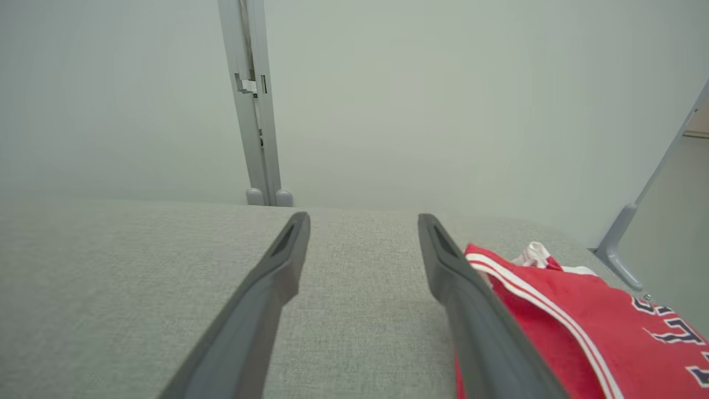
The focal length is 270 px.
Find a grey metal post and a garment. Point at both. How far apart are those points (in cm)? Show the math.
Grey metal post: pixel (252, 105), depth ~ 58.9 cm
Garment: pixel (576, 327), depth ~ 16.2 cm
Offset across the image ~ 44.9 cm
Depth offset = 58.9 - 16.2 = 42.7 cm
Distance = sqrt(offset across the image**2 + depth offset**2) = sqrt(44.9**2 + 42.7**2) = 62.0 cm
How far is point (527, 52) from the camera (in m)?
0.542
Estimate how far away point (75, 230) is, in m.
0.325
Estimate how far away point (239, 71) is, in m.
0.554
